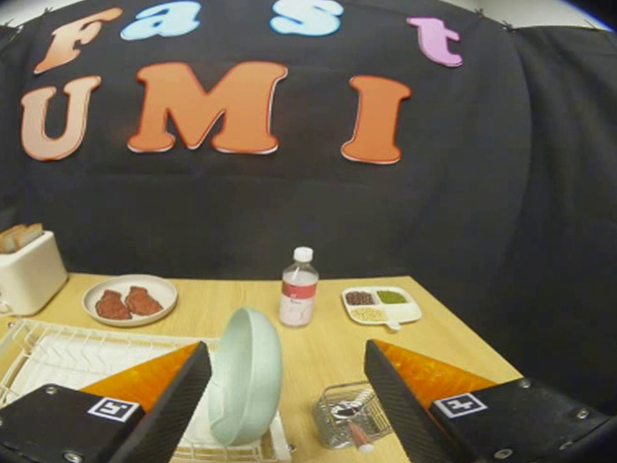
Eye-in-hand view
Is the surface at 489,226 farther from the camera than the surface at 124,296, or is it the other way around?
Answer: The surface at 489,226, by depth.
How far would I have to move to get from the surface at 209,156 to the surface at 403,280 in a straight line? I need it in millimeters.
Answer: That's roughly 592 mm.
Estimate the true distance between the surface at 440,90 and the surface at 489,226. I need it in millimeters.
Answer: 445 mm
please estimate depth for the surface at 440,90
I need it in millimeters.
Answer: It's roughly 649 mm from the lens.
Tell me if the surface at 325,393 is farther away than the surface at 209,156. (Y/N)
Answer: N.
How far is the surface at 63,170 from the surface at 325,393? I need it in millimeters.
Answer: roughly 804 mm
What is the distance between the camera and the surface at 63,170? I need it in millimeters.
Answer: Around 579 mm.
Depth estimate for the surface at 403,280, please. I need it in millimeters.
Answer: Estimated at 768 mm.
